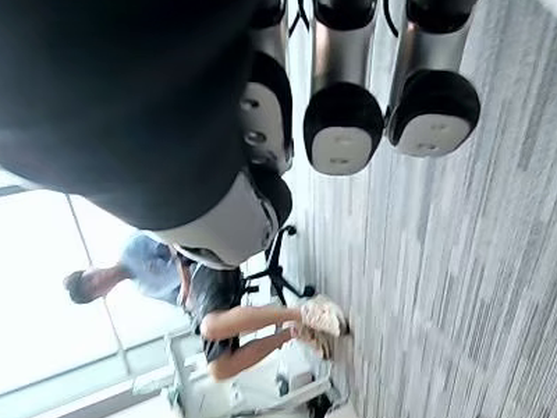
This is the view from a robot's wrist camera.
The estimated depth of the person at pixel 237,322 from the camera is 167.4 centimeters.
The z-distance from the camera to the point at 258,201 is 16.8 centimeters.
Of the point at 242,188 and the point at 497,321, the one sitting further away is the point at 497,321.
The point at 219,347 is at a depth of 169.5 centimeters.
The range from the camera to the point at 265,223 is 17.9 centimeters.
The point at 464,179 has a depth from the camera of 91.1 centimeters.
The point at 368,151 appears at a camera distance of 12.0 centimeters.
The distance from the point at 258,201 to the person at pixel 237,322 is 158.1 centimeters.
